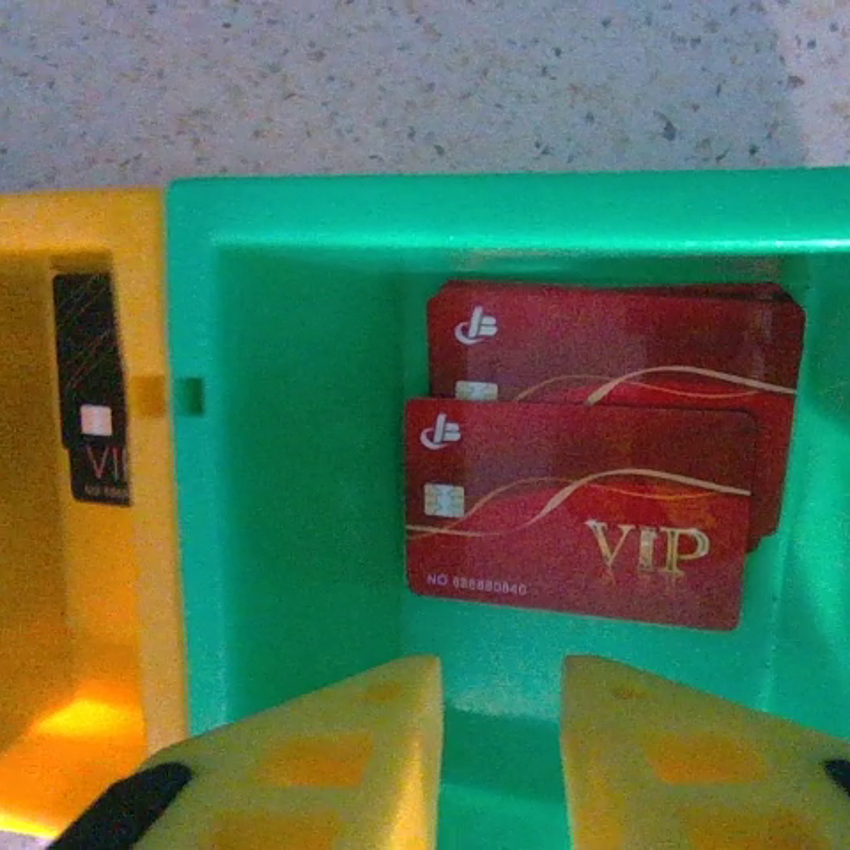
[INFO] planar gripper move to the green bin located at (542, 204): right by 0.01m and up by 0.06m
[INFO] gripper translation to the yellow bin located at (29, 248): left by 0.08m, up by 0.05m and forward by 0.05m
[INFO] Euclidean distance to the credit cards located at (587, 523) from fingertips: 0.08m
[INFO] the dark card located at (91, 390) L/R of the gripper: left
